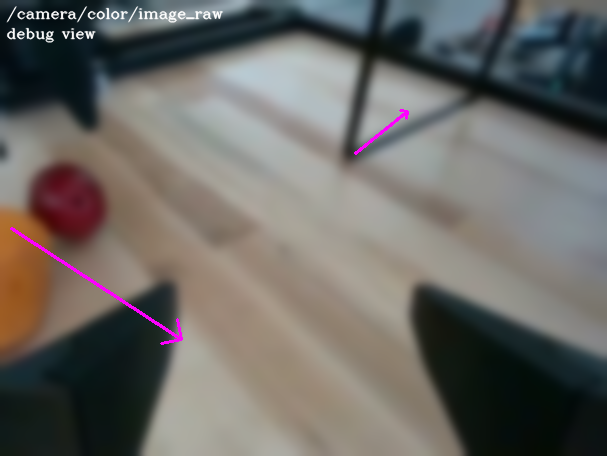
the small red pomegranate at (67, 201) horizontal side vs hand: left
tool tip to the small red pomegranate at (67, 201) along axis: 136mm
